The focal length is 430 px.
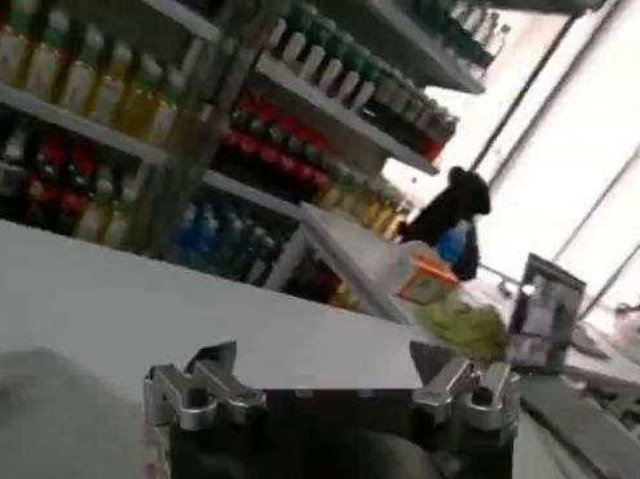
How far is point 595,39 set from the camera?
245.0 centimetres

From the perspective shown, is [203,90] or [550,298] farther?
[203,90]

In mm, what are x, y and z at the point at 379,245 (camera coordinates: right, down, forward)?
(181, 18, 1324)

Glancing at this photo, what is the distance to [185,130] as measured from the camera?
1.144 m

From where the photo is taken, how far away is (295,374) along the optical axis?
1.521 ft

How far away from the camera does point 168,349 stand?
1.263ft

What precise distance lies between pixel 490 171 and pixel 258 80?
5.621 feet

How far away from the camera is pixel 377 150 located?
192.4 cm

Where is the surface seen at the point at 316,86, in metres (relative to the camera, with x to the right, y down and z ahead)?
(-0.014, -0.481, 1.358)

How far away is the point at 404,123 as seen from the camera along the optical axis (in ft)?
5.163

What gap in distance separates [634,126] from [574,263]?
3.201ft

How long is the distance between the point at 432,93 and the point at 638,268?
2438mm

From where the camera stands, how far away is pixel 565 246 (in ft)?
10.123

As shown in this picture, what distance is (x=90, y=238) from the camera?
1183 millimetres

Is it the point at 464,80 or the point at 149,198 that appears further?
the point at 464,80

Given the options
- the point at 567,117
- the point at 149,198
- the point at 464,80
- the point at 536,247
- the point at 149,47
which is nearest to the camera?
the point at 149,198

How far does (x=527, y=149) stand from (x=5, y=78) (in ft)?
8.632

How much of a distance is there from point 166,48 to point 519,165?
86.13 inches

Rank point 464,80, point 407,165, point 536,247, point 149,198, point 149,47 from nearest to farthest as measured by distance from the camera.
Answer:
point 149,198 < point 149,47 < point 464,80 < point 407,165 < point 536,247

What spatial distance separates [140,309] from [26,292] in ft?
0.323

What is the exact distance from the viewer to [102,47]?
1035 millimetres

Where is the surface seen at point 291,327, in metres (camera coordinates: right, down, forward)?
(-0.038, 0.114, 0.554)

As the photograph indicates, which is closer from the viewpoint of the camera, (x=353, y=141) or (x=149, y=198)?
(x=149, y=198)
